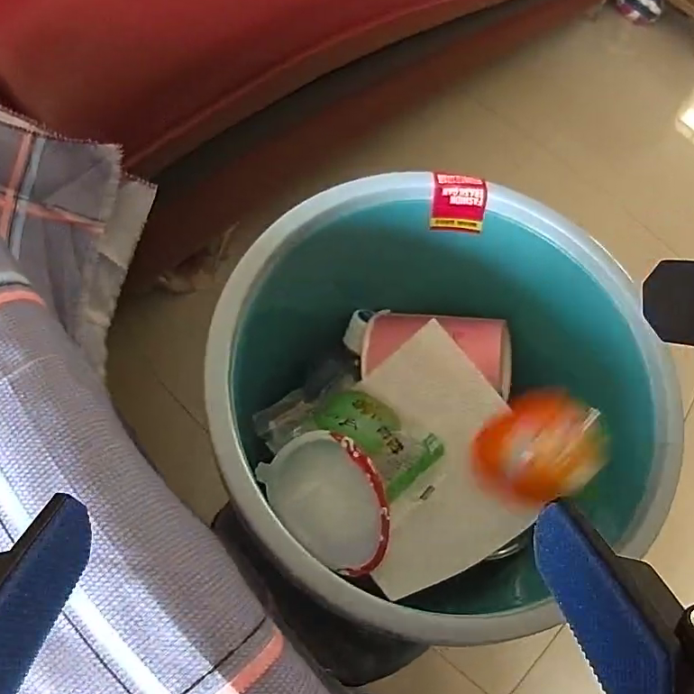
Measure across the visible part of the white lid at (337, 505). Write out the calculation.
Physical size ≈ 7.0 cm
Endpoints: (285, 445), (382, 557)
Size in the image = sqrt((382 - 285)^2 + (557 - 445)^2) = 148 px
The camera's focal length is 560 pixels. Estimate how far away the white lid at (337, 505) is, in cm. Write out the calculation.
Distance = focal length * physical size / size in the image = 560 * 7.0 / 148 = 26.5 cm
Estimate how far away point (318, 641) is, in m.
0.459
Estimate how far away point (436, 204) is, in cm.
29.0
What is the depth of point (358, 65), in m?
0.561
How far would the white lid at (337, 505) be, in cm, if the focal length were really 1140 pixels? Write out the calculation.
Distance = focal length * physical size / size in the image = 1140 * 7.0 / 148 = 53.9 cm
